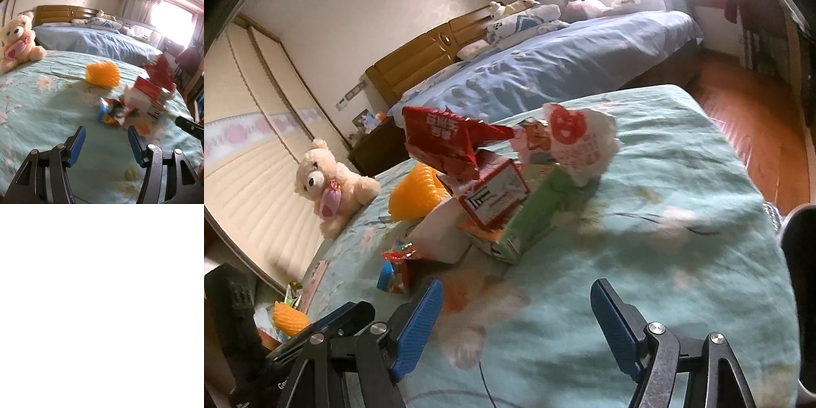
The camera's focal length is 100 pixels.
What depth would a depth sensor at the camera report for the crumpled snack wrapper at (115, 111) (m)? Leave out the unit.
0.164

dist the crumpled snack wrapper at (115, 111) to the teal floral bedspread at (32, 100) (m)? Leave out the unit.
0.170

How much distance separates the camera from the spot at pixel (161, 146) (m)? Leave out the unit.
0.152

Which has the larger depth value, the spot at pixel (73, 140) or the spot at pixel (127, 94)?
spot at pixel (127, 94)

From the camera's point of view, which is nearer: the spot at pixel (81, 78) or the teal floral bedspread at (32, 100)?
teal floral bedspread at (32, 100)

